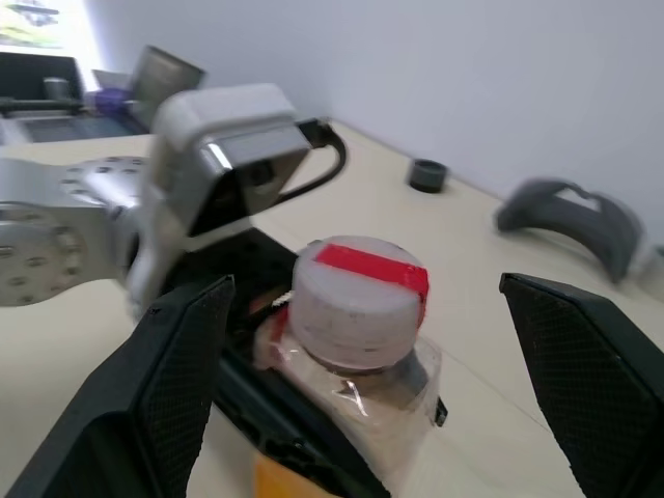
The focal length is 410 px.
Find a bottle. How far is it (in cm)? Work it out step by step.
Location: (344, 341)
Opposite edges: (319, 406), (427, 293)
Apparent size = sqrt((427 - 319)**2 + (406 - 293)**2) = 156 px
Physical size ~ 4.3 cm
Distance from the camera = focal length * physical size / apparent size = 410 * 4.3 / 156 = 11.3 cm
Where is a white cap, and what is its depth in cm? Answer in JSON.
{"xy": [356, 321], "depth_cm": 10.3}
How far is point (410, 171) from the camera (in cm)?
68.7
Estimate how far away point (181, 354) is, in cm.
7.0
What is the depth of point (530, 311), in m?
0.091
